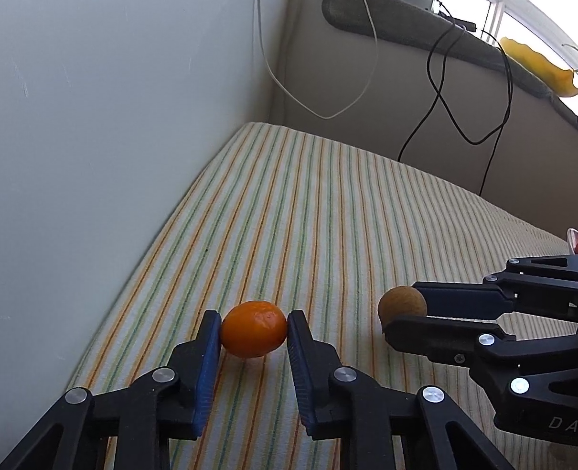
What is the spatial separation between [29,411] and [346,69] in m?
0.498

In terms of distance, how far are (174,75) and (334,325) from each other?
0.150m

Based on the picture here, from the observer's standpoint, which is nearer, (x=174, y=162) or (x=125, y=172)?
(x=125, y=172)

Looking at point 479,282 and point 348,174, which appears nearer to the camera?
point 479,282

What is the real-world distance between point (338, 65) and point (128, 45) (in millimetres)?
391

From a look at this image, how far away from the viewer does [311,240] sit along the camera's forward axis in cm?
18.3

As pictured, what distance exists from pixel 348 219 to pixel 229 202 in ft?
0.275

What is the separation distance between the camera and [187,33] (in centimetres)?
11.9

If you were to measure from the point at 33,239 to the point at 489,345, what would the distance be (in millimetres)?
160

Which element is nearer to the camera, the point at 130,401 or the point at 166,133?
the point at 130,401

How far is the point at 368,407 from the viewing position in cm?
6.5

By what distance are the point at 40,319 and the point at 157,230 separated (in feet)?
0.316

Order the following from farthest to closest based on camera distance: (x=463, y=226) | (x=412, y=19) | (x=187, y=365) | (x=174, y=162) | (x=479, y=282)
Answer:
(x=412, y=19) → (x=463, y=226) → (x=479, y=282) → (x=174, y=162) → (x=187, y=365)

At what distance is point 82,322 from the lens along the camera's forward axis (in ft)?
0.322

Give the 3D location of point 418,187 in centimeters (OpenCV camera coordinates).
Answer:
(12.9, -4.7, 26.8)

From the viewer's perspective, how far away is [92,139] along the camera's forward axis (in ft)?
0.266

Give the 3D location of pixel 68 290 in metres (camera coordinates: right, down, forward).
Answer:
(-0.082, 0.021, 0.086)

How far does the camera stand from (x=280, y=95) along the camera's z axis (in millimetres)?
445

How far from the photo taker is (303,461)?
0.092 metres

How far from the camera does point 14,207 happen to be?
2.08 inches

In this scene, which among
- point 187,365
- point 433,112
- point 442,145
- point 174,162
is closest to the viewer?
point 187,365

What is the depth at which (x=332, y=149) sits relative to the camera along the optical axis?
0.907ft

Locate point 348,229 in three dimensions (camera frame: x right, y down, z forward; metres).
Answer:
(0.041, -0.004, 0.199)
